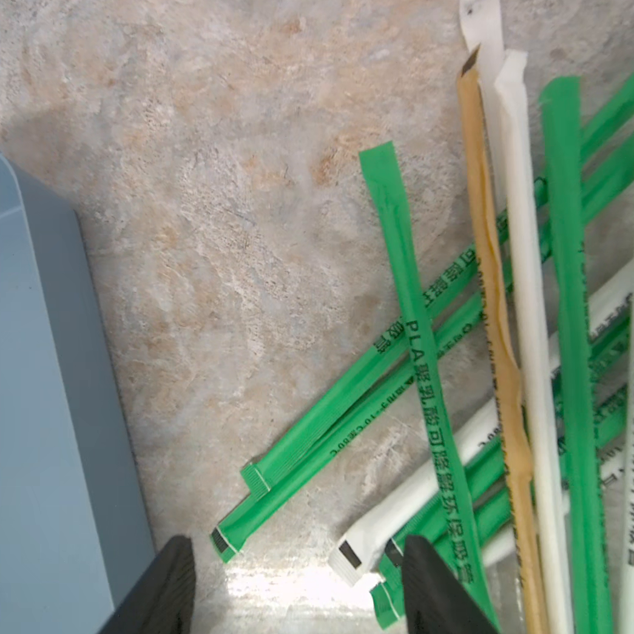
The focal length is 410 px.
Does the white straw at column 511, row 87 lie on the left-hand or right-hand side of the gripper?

Right

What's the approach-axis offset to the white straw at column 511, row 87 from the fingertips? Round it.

~11cm

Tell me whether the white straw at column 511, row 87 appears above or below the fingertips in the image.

Above

